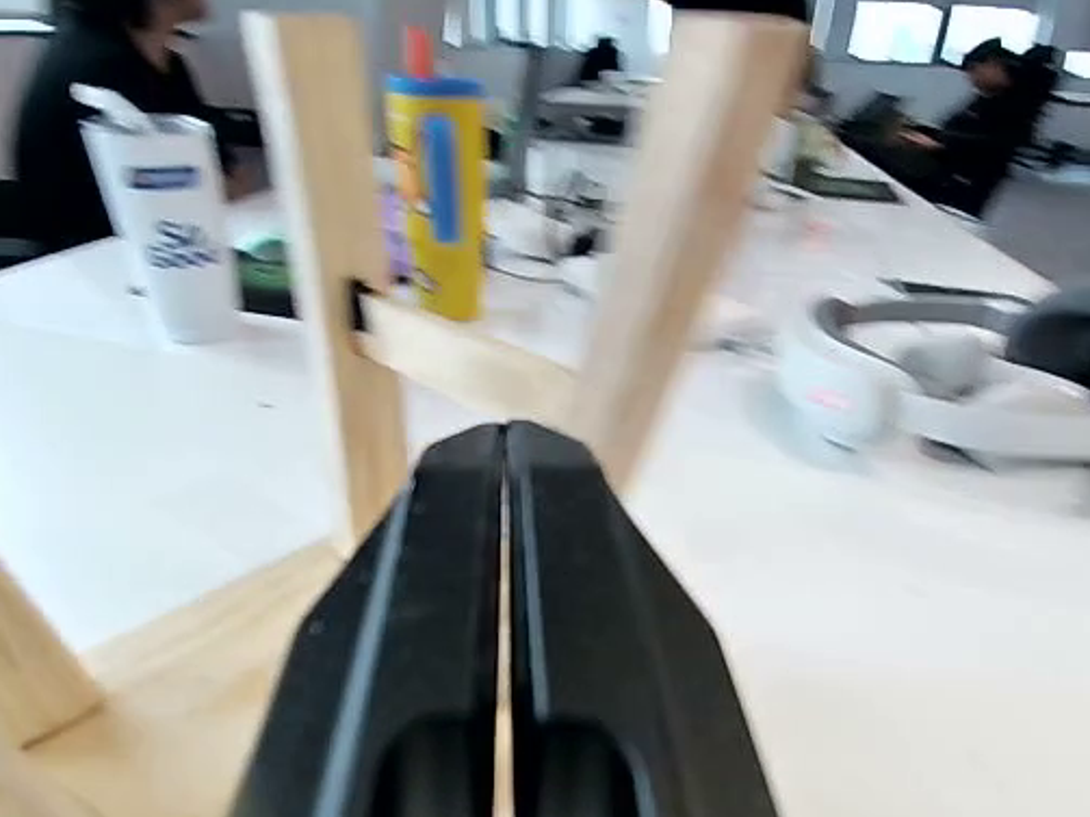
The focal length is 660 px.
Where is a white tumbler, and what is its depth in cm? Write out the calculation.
Location: (157, 174)
Opposite edges: (120, 236), (223, 217)
Size in the image = sqrt((223 - 120)^2 + (236 - 217)^2) = 105 px
Physical size: about 8.3 cm
Depth = focal length * physical size / size in the image = 660 * 8.3 / 105 = 52.2 cm
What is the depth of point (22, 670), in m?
0.22
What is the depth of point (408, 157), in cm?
55.2
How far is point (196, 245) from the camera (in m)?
0.54
